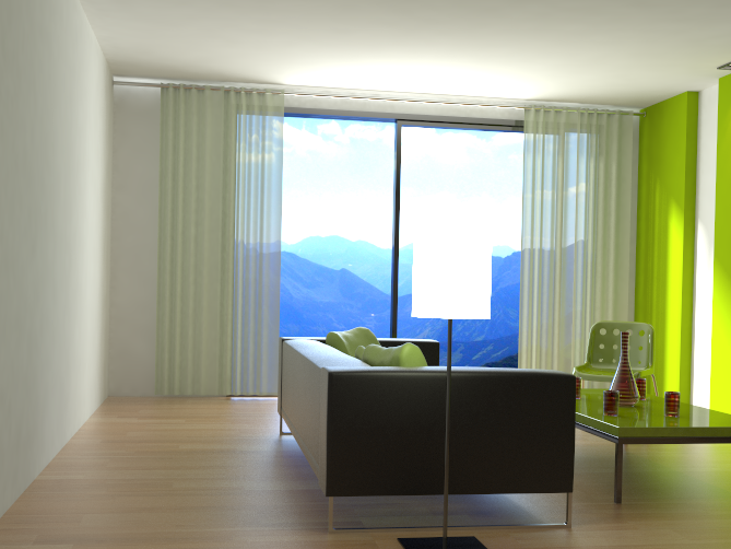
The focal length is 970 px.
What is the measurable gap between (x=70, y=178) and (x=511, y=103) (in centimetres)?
437

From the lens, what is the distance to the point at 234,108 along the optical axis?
26.7 feet

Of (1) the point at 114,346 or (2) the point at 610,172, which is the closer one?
(1) the point at 114,346

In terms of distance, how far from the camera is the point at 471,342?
1470 centimetres

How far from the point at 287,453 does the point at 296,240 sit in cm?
920

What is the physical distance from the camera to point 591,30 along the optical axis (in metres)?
6.23

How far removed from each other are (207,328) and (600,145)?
12.6 feet

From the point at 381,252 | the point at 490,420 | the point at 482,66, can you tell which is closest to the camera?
the point at 490,420

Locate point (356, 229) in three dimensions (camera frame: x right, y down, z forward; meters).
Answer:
(-0.13, -0.68, 14.71)

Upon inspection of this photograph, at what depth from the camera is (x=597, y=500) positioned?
14.4ft

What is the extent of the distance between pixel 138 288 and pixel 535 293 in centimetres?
343

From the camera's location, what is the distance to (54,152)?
199 inches

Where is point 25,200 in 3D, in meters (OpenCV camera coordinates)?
(-1.49, -0.32, 4.29)

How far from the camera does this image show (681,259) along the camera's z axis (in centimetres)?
799

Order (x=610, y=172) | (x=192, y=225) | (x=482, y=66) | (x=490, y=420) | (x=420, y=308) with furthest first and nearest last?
(x=610, y=172)
(x=192, y=225)
(x=482, y=66)
(x=490, y=420)
(x=420, y=308)

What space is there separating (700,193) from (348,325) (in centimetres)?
754

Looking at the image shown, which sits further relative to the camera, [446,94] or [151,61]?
[446,94]

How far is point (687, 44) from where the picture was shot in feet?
21.4

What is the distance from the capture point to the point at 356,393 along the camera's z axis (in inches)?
146

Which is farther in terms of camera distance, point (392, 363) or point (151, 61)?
point (151, 61)

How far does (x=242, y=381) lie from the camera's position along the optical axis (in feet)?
26.8

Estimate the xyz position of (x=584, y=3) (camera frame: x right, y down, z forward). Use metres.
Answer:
(1.28, -1.58, 5.68)

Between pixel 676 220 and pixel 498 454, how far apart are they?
491 cm
